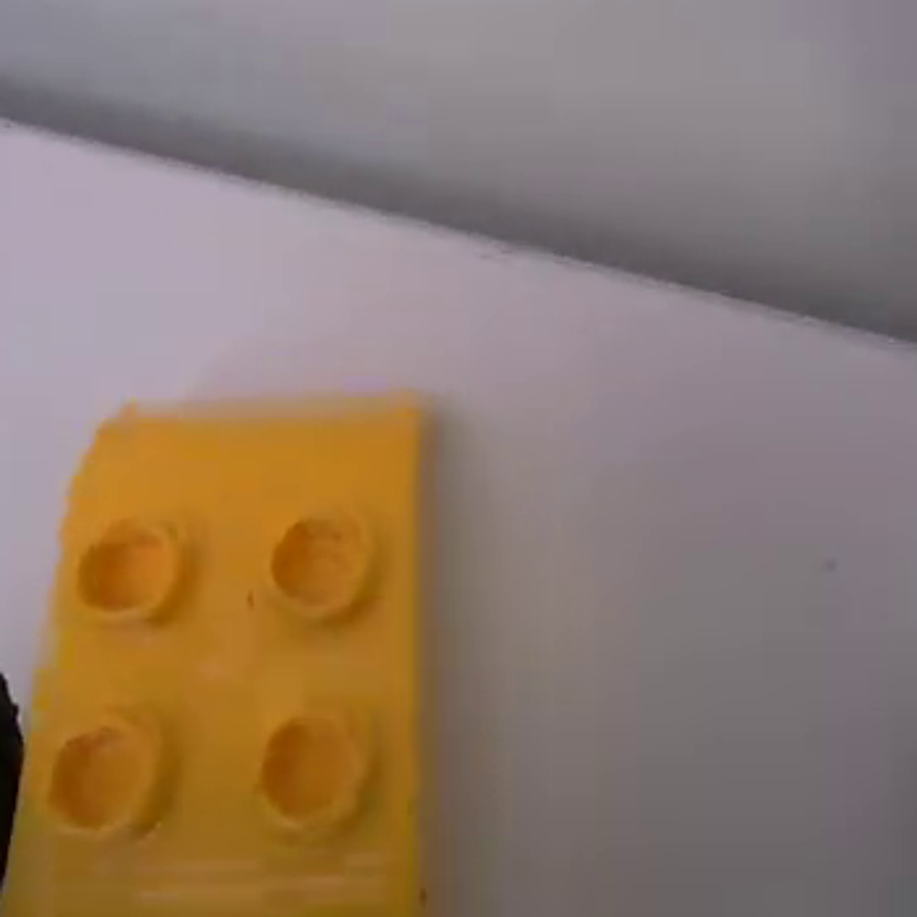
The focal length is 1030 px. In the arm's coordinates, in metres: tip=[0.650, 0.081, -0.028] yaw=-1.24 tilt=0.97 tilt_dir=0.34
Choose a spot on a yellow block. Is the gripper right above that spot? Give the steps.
Yellow block: pixel (231, 677)
Spot straight below the gripper: (524, 736)
Error right in the image ≈ -0.024 m
Error up in the image ≈ 0.001 m
Image right, in the arm's axes = (cos(yaw), sin(yaw)) = (cos(-1.24), sin(-1.24)) = (0.325, -0.946)
Image up, in the arm's axes = (-sin(yaw), cos(yaw)) = (0.946, 0.325)
Move = error right × image right + error up × image up = -0.024 × (0.325, -0.946) + 0.001 × (0.946, 0.325) = (-0.007, 0.023) m
Target = tip + move = (0.650, 0.081) + (-0.007, 0.023) = (0.643, 0.104) m
Distance to move = √((-0.007)² + 0.023²) = 0.024 m
Lined up (within 0.02 m)? 0.024 ≥ 0.02, so no
